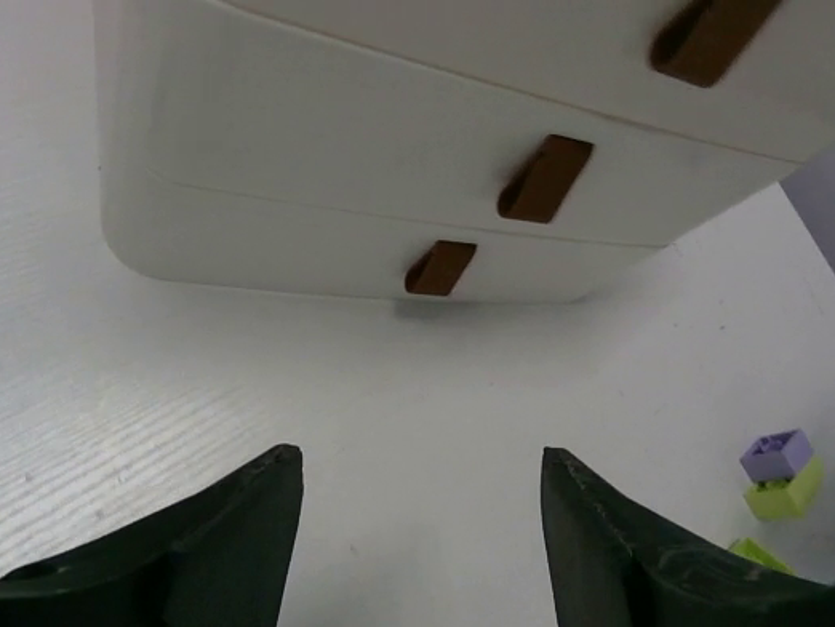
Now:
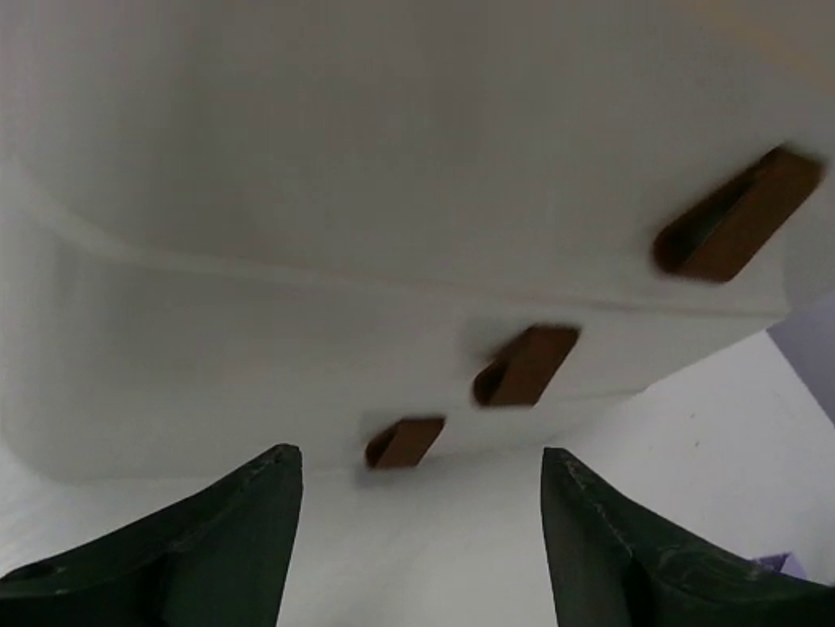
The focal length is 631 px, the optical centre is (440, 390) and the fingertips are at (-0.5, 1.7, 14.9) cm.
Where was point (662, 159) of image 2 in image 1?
out of view
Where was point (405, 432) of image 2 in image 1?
[439, 255]
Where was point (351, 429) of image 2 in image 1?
[392, 254]
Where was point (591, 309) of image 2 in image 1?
[601, 120]
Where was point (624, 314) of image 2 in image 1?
[634, 131]
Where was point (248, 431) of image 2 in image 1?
[303, 255]
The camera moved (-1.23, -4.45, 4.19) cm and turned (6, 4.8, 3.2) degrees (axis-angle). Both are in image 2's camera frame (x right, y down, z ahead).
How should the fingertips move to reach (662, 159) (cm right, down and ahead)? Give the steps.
Match in image 1: out of view, so can't triangulate
Depth by eye ~ 11.8 cm
Right of the camera = (x - centre x) * depth / focal length = (662 - 440) * 11.8 / 631 = 4.2 cm
Down from the camera = (y - centre y) * depth / focal length = (159 - 390) * 11.8 / 631 = -4.3 cm
From the fingertips = (right, down, depth) - fingertips = (4.2, -4.3, 11.8) - (-0.5, 1.7, 14.9) = (4.7, -6.0, -3.1) cm
Between the fingers? no
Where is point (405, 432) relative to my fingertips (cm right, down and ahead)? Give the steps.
Match in image 1: (439, 255)
Lens distortion: small
Corrected for the turn = (439, 255) rotated by (-6, -4.8, -3.2) degrees = (381, 324)
Shift in y = 324 - 432 = -108 px
Pixels from centre = 324 - 390 = -66 px
Depth = (focal length * move down - pixels from centre * move ahead) / shift = (631 * (-4.45) - (-66) * 4.19) / (-108) = (-2807.95 - (-276.54)) / (-108) = -2531.41 / (-108) = 23.4 cm
Right of the camera = (x - centre x) * depth / focal length = (405 - 440) * 23.4 / 631 = -1.3 cm
Down from the camera = (y - centre y) * depth / focal length = (432 - 390) * 23.4 / 631 = 1.6 cm
From the fingertips = (right, down, depth) - fingertips = (-1.3, 1.6, 23.4) - (-0.5, 1.7, 14.9) = (-0.8, -0.1, 8.5) cm
Between the fingers? no
